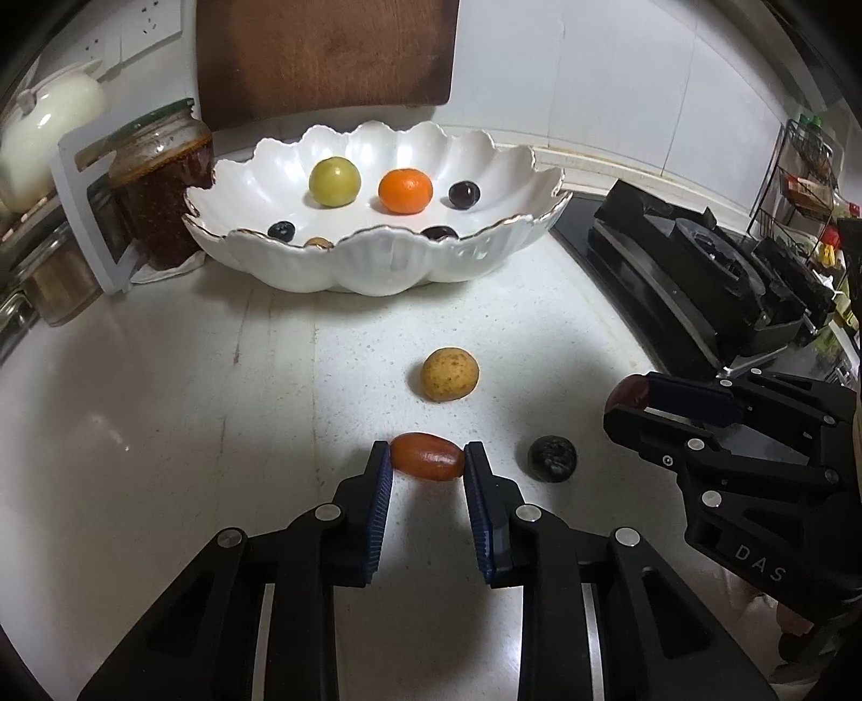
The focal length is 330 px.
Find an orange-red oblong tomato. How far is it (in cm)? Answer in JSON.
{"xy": [426, 456], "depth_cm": 11.7}
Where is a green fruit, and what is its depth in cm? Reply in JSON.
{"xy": [334, 181], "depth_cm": 24.5}
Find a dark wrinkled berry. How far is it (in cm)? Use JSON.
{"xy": [551, 459], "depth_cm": 12.8}
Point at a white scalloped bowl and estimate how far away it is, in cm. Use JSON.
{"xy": [376, 265], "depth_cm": 13.9}
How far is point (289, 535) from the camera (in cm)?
6.6
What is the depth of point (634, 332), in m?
0.200
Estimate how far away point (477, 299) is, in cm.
20.8
